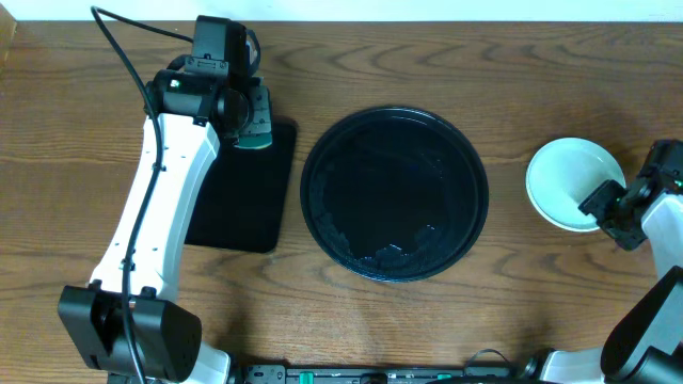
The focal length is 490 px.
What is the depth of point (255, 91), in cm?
67.3
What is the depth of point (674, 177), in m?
0.659
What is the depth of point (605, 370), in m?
0.477
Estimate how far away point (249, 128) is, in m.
0.678
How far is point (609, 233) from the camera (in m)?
0.788
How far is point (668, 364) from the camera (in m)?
0.441
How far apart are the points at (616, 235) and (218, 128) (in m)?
0.640
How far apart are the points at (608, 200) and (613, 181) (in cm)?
3.1
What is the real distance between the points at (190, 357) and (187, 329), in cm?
3.9
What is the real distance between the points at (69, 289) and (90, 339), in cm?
5.1
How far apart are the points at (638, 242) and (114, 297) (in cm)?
75.1
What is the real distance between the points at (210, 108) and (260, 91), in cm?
19.6
